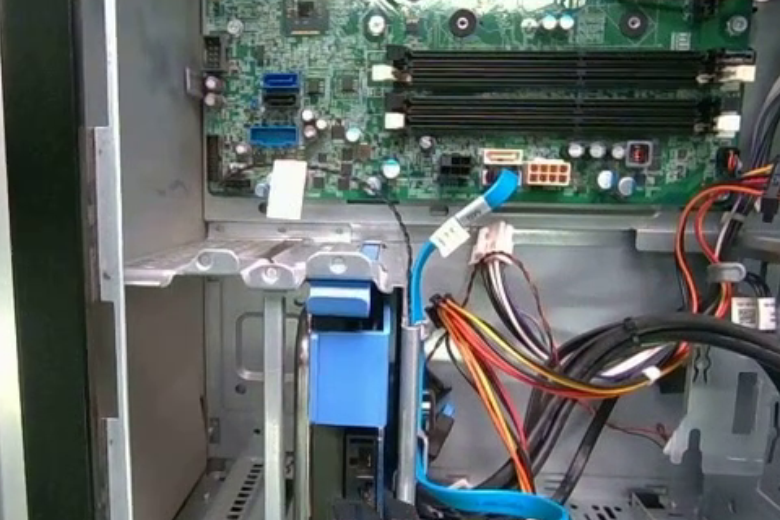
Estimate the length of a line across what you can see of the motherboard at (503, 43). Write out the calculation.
Real size ≈ 24.1 cm
Opposite edges: (205, 43), (748, 43)
Apparent size = 748 - 205 = 543 px
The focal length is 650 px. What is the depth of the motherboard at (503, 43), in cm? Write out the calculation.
Depth = focal length × real size / apparent size = 650 × 24.1 / 543 = 28.8 cm
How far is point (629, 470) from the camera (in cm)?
32.7
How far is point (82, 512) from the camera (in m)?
0.17
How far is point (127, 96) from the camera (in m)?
0.23
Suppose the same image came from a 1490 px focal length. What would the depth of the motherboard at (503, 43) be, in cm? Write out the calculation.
Depth = focal length × real size / apparent size = 1490 × 24.1 / 543 = 66.1 cm
